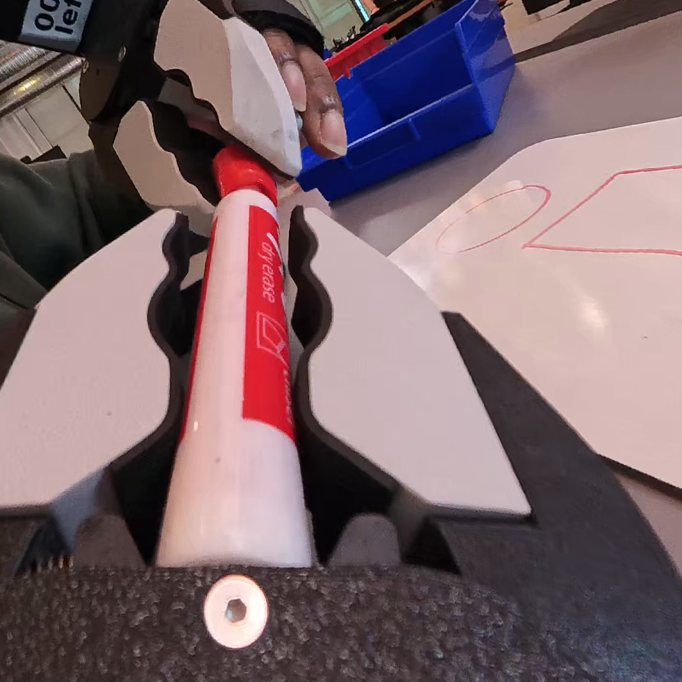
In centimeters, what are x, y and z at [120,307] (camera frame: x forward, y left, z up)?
(8.8, 4.0, 0.6)

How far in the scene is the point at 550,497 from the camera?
74 mm

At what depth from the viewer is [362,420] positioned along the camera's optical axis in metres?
0.078

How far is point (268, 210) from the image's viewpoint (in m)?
0.124

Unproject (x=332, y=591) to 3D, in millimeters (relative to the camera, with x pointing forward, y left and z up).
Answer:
(57, 2, -24)

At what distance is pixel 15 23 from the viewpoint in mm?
172

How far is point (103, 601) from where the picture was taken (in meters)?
0.052

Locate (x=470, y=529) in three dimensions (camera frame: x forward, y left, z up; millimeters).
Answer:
(69, -14, -21)

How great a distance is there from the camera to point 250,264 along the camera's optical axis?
0.336ft

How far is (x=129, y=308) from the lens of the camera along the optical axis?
8.8cm

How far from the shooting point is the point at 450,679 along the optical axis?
2.13 inches

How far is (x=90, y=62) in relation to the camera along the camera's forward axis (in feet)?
0.648
